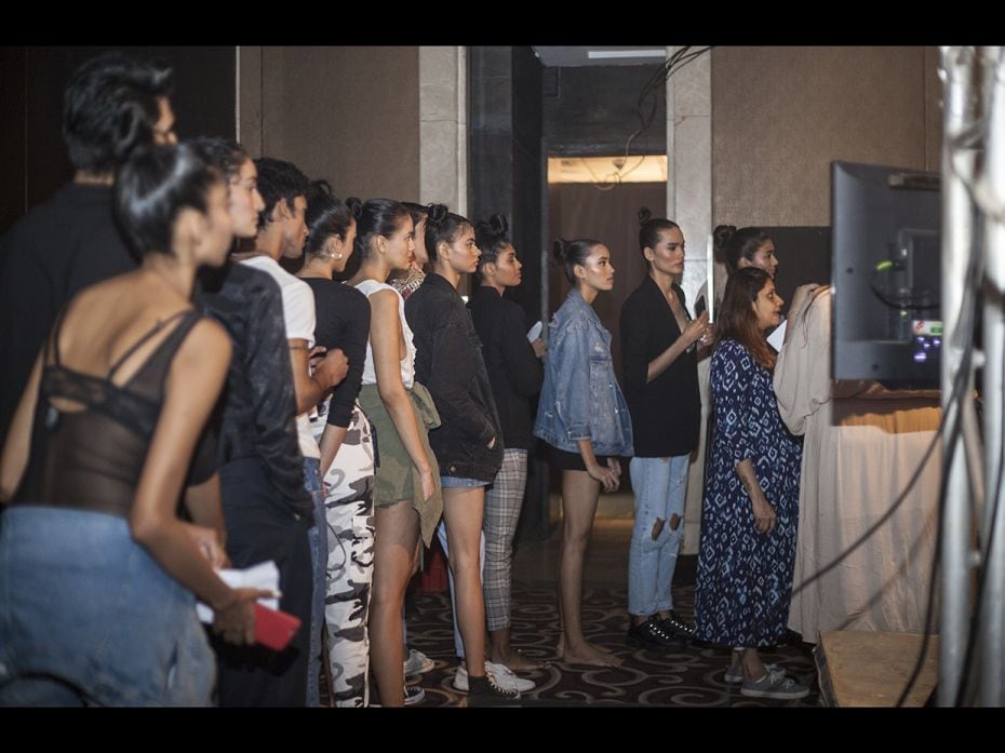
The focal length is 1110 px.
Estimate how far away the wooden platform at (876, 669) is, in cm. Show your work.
Endpoints: (816, 669), (938, 669)
Physical size ≈ 31.3 cm
Size in the image = 938 - 816 = 122 px
Depth = focal length × physical size / size in the image = 1110 × 31.3 / 122 = 284.8 cm
